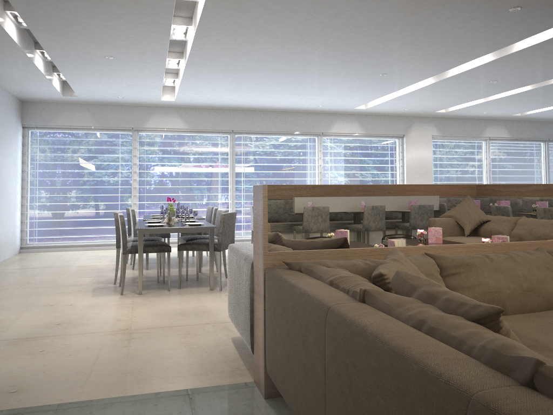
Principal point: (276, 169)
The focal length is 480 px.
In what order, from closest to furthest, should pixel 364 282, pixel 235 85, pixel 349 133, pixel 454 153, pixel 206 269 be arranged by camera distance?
pixel 364 282
pixel 206 269
pixel 235 85
pixel 349 133
pixel 454 153

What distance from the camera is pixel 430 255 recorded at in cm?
233

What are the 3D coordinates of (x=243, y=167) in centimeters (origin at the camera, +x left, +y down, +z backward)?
(62, -4, -903)

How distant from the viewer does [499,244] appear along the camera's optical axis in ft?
8.61

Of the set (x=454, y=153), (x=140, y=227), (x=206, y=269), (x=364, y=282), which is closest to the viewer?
(x=364, y=282)

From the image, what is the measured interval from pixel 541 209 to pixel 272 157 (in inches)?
263

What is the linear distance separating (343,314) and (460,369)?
0.48 m

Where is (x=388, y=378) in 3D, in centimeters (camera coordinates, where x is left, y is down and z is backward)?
(-25, 47, -109)

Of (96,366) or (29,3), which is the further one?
(29,3)

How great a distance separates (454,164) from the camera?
403 inches

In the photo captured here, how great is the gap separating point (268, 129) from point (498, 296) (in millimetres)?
7062

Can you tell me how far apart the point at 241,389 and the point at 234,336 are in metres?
0.87

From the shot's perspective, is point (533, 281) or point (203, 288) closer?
point (533, 281)

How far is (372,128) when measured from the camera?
31.4 feet

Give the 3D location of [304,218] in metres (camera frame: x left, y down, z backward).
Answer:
(-0.14, 0.24, -2.34)

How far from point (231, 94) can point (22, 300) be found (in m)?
4.25

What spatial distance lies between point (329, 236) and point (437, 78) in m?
5.04

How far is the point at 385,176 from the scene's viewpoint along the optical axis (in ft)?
32.1

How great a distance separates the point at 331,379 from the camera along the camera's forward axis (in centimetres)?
141

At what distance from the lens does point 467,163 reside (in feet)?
33.8

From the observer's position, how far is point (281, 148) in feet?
30.3

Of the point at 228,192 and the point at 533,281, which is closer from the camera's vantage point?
the point at 533,281

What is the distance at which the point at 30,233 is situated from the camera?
26.3 feet
